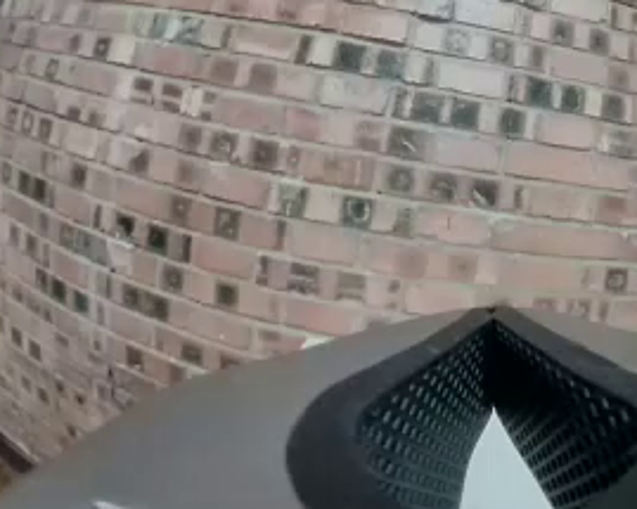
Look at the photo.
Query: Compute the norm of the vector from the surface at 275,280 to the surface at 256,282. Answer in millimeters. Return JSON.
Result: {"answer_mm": 34}
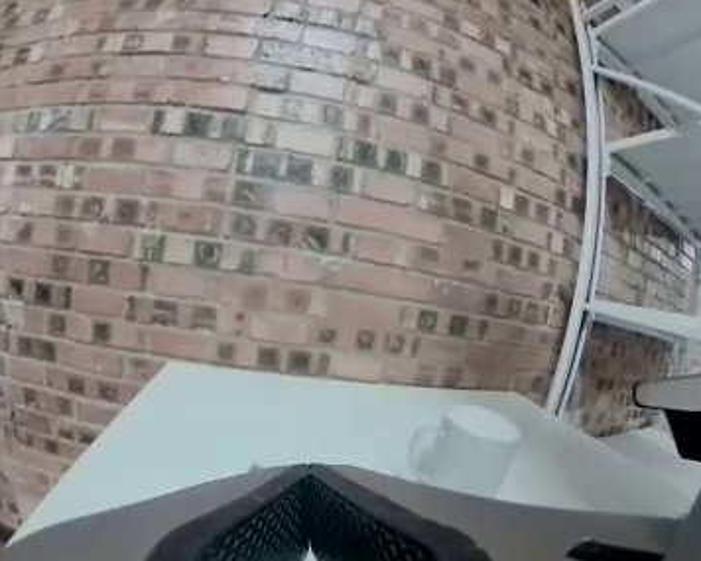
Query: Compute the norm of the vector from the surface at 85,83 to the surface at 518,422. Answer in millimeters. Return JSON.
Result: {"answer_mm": 1106}
